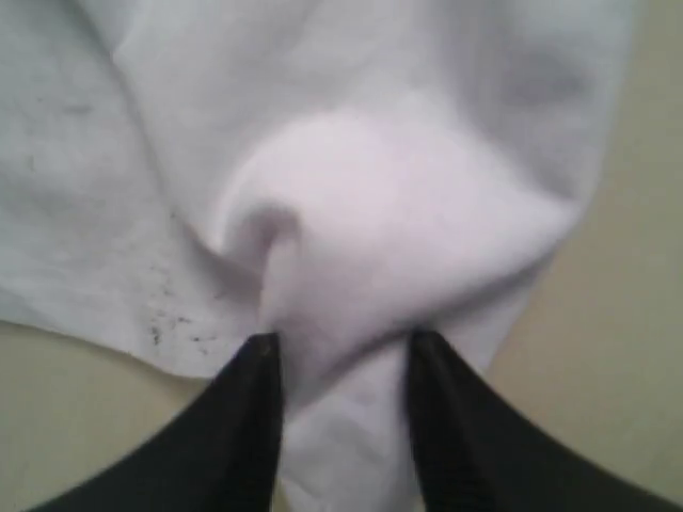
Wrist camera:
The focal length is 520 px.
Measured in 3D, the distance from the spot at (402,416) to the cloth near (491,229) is 2 inches.
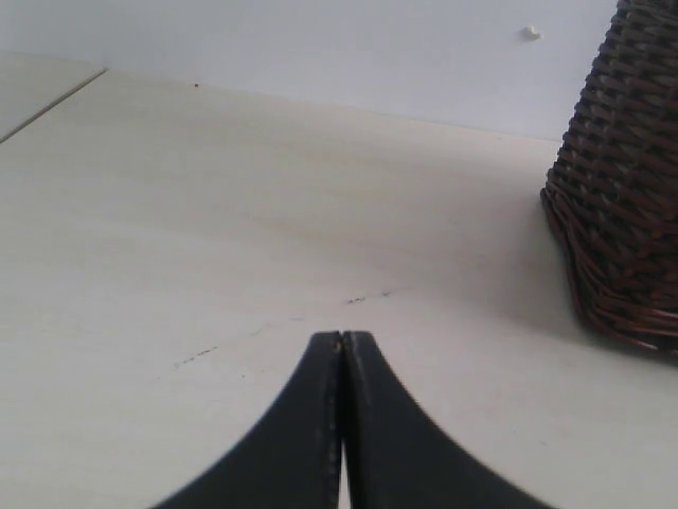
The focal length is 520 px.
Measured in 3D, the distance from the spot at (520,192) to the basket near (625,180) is 7 inches.
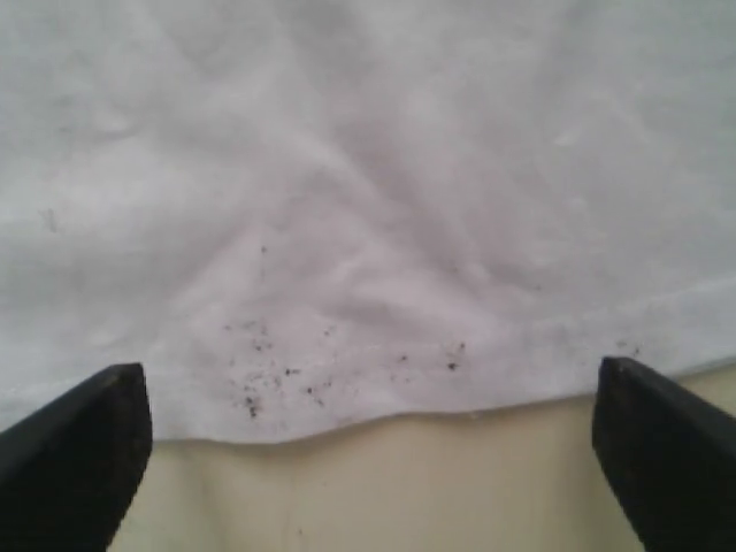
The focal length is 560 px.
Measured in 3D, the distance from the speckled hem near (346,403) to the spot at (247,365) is 1 inch.
